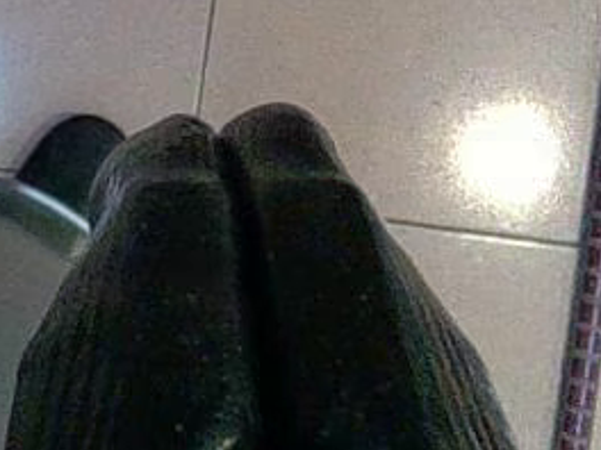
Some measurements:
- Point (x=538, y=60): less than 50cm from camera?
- No
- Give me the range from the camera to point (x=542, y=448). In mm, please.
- 753mm
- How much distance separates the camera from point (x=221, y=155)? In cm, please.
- 9cm
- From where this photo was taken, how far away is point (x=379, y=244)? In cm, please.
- 7cm
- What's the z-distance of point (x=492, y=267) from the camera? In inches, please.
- 28in
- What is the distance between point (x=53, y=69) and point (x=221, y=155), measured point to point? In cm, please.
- 57cm
